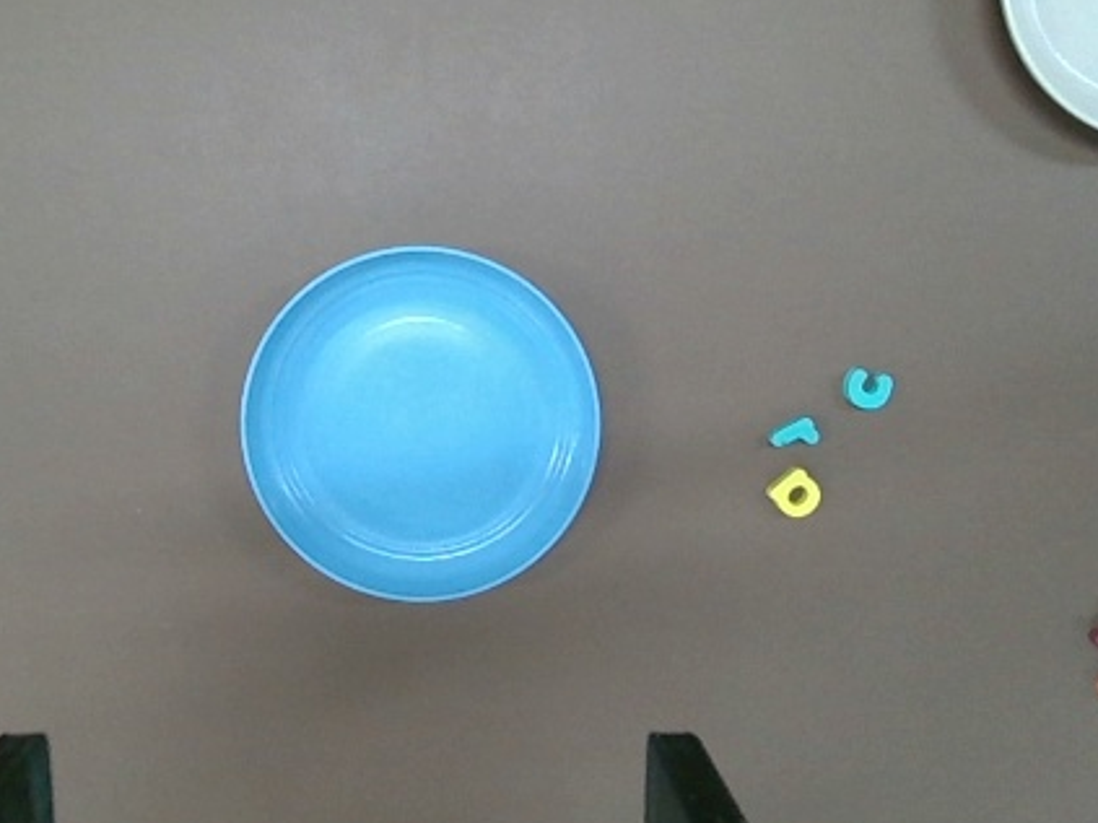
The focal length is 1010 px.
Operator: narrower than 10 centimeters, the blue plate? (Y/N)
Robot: N
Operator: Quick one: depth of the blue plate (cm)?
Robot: Roughly 57 centimeters
